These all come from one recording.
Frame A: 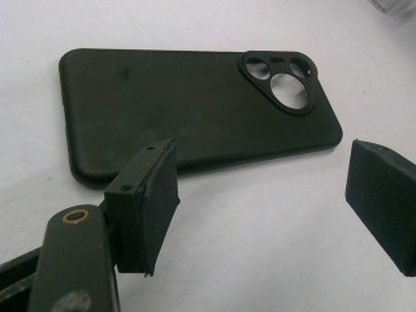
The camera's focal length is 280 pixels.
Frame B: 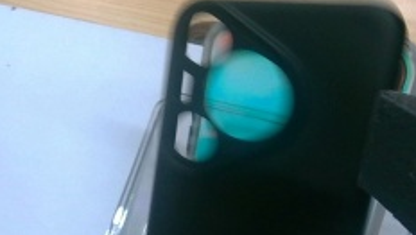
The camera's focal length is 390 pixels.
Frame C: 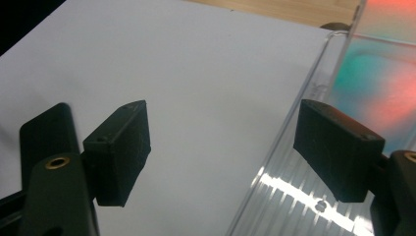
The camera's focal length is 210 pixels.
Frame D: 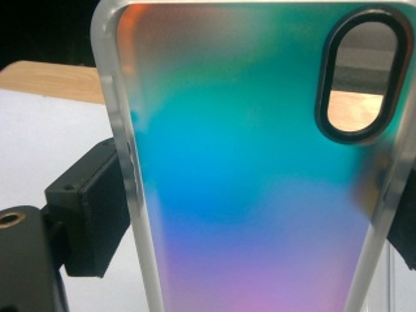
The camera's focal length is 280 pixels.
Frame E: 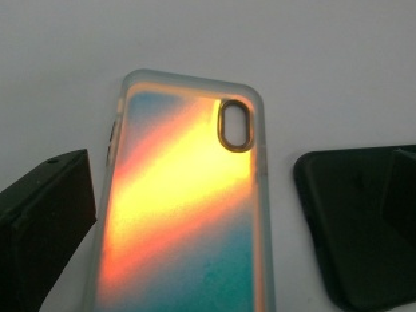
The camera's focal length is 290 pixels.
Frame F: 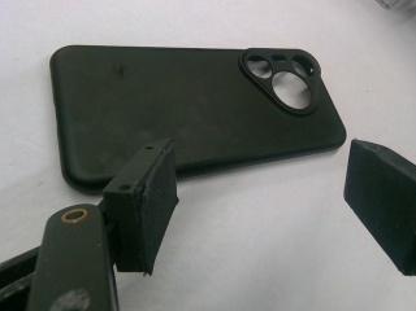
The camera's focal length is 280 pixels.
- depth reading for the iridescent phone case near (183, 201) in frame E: 136mm
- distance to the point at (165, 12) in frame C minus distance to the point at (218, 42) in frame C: 67mm
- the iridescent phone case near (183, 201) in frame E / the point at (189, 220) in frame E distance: 9mm
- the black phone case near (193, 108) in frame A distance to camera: 159mm
